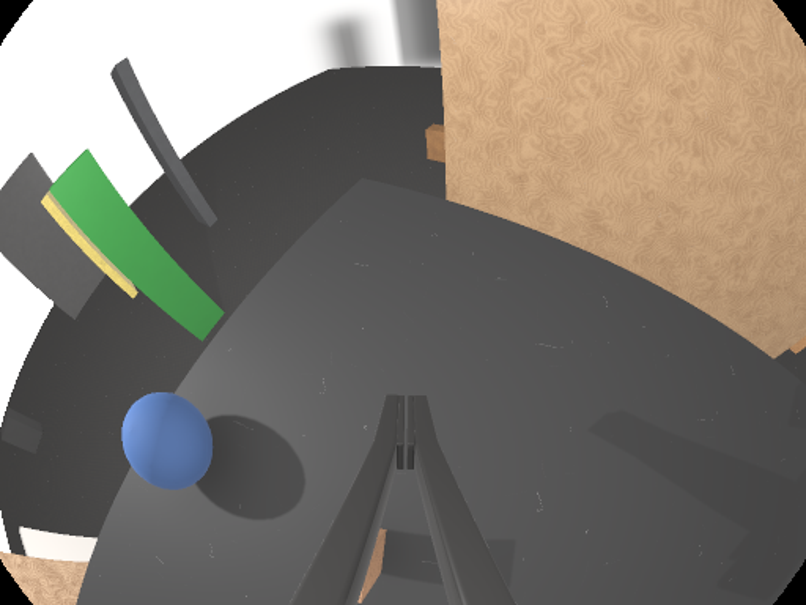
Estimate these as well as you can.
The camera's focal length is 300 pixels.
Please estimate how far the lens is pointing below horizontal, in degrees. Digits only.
57
